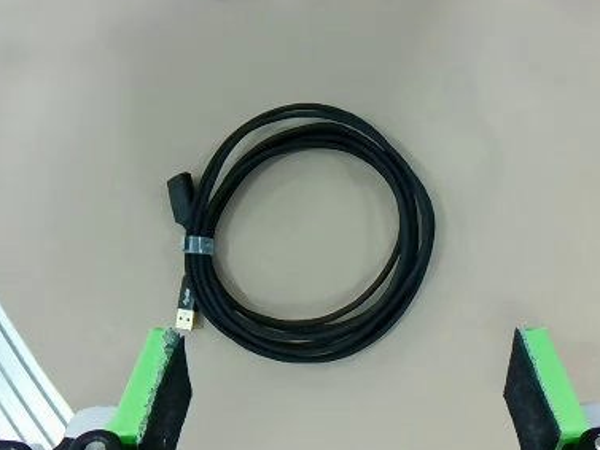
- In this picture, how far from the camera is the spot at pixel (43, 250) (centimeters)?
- 39.7 cm
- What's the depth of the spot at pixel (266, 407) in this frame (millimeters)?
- 348 mm
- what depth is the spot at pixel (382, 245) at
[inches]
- 13.7 in
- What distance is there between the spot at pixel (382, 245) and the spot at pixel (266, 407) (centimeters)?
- 12.4 cm
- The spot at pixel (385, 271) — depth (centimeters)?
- 33.7 cm
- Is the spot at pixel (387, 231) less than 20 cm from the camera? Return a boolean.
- false
